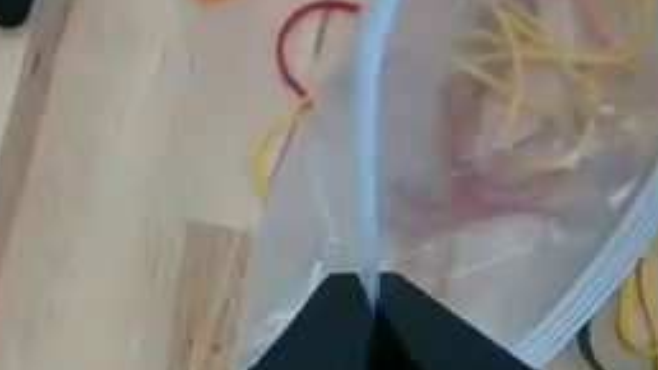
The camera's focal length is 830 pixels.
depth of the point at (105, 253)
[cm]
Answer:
26.0 centimeters
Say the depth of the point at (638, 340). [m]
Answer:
0.265 meters
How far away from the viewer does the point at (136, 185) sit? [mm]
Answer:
263 millimeters
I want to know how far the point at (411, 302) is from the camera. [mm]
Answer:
94 millimeters
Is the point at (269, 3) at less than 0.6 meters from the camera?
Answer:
Yes
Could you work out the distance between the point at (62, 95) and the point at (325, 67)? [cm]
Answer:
8.6 centimeters
